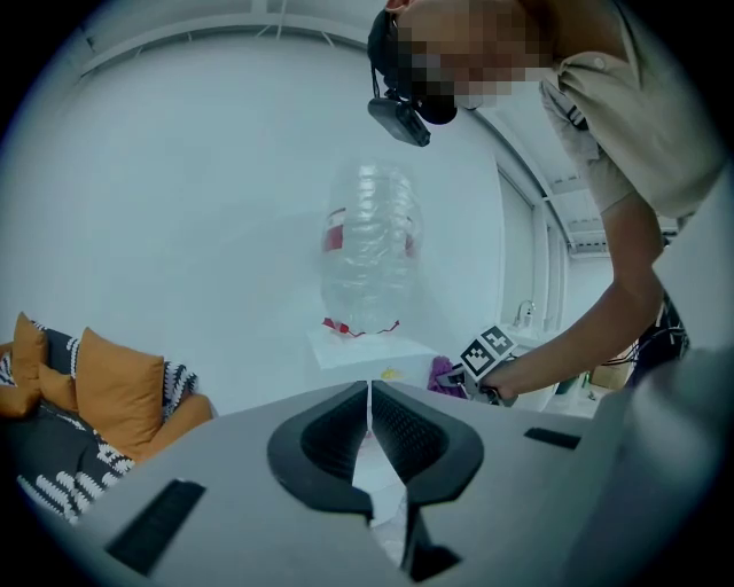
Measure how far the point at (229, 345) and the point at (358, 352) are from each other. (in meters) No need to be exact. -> 0.49
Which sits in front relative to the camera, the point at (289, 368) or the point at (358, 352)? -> point at (358, 352)
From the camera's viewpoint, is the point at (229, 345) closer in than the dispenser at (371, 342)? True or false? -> false
